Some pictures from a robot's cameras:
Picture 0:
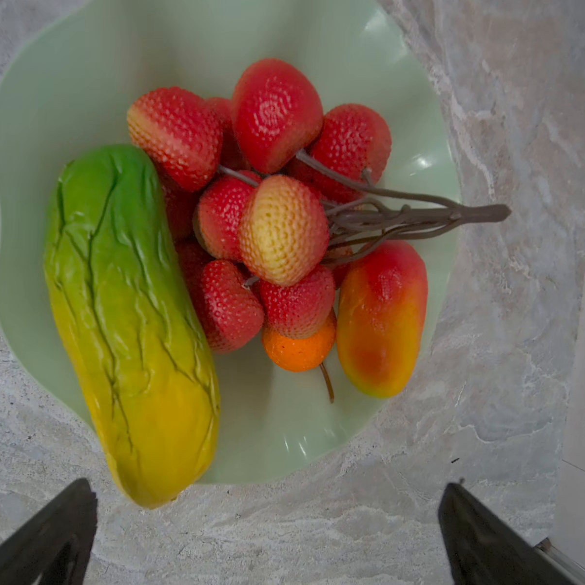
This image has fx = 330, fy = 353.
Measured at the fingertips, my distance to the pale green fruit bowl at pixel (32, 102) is 14.6 centimetres.
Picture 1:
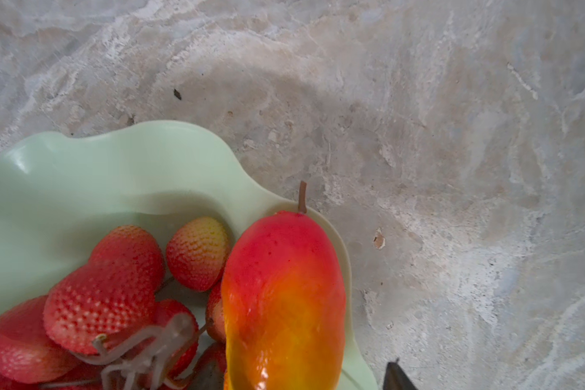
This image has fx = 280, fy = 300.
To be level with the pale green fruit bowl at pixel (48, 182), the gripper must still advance 6.7 centimetres.
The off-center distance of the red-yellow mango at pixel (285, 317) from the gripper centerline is 0.7 centimetres left.
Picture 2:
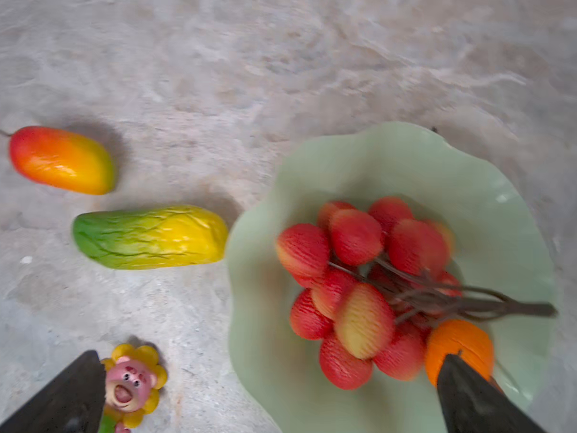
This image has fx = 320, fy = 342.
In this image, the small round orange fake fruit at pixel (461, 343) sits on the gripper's right.
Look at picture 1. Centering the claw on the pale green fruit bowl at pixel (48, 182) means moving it 12.1 centimetres left and 4.1 centimetres up.
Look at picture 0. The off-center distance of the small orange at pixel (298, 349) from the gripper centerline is 1.6 centimetres right.
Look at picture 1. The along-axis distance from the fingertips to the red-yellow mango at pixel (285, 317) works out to 1.5 centimetres.
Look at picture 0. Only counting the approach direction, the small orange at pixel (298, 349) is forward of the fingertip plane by 8.2 centimetres.
